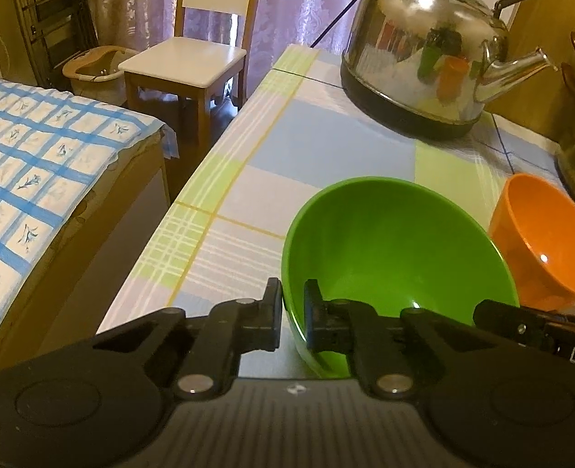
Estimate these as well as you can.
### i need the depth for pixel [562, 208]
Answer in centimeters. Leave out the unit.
28.2

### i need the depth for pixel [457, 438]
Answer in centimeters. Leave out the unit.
4.4

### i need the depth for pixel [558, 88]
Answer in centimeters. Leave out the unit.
43.7

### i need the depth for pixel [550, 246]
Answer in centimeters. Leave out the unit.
29.5

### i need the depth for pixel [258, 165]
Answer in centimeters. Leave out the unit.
33.4

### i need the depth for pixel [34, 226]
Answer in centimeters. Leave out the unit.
53.9

